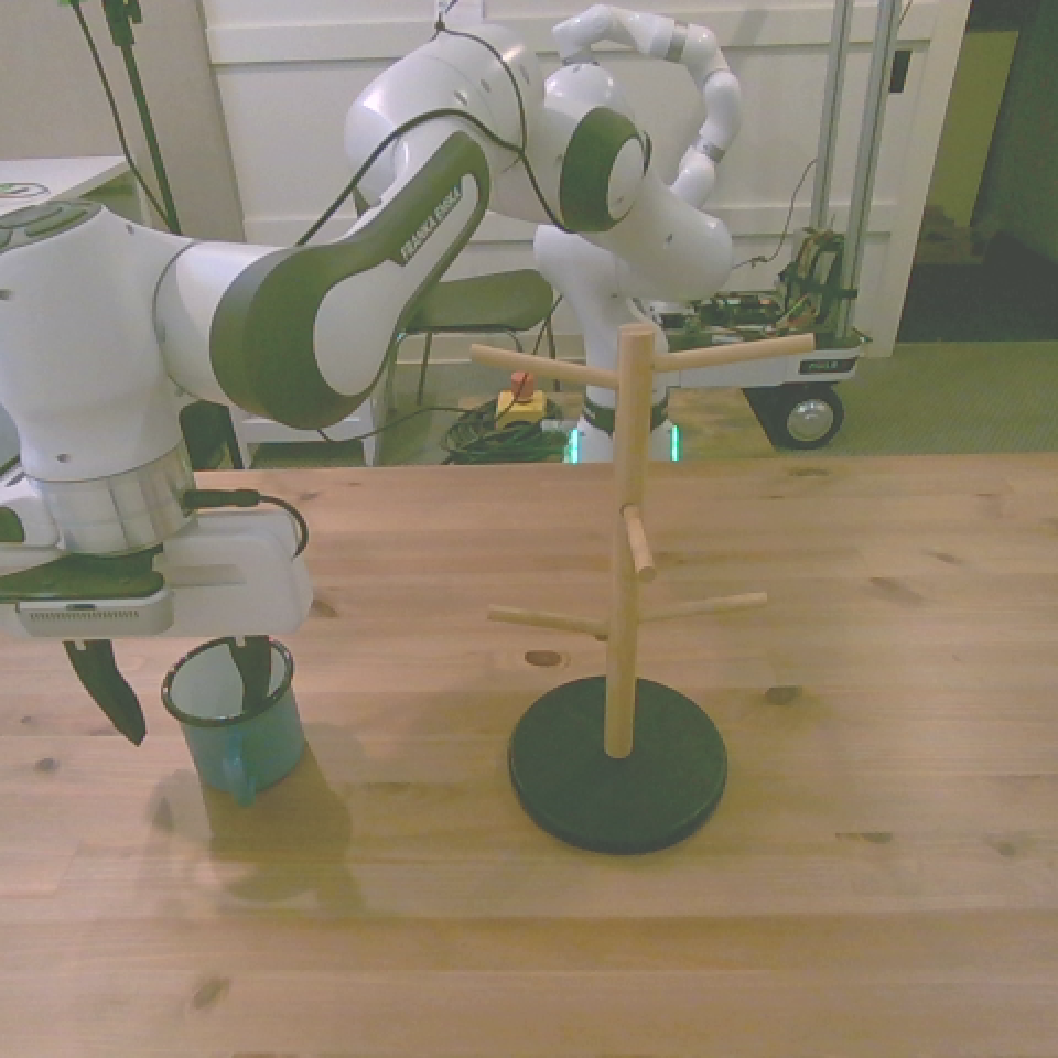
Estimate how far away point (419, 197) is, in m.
0.517
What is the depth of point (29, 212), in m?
0.436
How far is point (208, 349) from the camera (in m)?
0.463
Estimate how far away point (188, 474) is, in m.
0.503
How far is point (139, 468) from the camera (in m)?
0.468
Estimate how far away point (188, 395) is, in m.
0.513
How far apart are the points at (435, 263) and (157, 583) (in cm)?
26.1
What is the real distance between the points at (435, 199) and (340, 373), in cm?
14.6
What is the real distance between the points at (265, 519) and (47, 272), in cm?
17.1
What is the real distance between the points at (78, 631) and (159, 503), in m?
0.124
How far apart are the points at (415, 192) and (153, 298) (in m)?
0.166
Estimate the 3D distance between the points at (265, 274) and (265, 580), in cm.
17.8
